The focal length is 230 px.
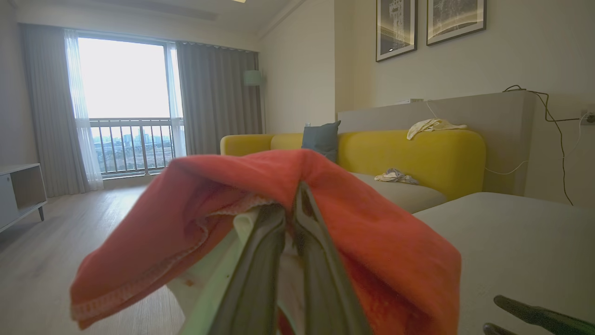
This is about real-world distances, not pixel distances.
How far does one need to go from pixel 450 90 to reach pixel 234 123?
2.97 m

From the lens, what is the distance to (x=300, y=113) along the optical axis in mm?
3010

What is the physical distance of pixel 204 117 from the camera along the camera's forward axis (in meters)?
3.45

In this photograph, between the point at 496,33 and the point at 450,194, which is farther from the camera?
the point at 496,33

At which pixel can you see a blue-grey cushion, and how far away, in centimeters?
(323, 140), 197.9 centimeters

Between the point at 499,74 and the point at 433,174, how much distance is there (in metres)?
0.86

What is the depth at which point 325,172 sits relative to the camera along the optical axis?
0.11 m

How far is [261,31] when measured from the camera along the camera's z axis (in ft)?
11.85

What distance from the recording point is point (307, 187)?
0.10 meters

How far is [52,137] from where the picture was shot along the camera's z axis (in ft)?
8.02

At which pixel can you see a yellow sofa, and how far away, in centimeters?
(419,153), 137.0 centimeters

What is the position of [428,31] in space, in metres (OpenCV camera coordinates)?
(1.067, -1.036, 1.784)

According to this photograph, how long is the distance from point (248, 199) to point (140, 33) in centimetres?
375.0

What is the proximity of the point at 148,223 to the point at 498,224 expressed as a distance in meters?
0.94

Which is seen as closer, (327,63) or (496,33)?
(496,33)

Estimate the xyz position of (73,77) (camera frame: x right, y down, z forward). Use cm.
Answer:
(-254.6, -96.2, 250.4)

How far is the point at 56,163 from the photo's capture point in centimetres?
248.5

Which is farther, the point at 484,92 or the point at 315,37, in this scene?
the point at 315,37

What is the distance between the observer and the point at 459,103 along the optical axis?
1.42 meters
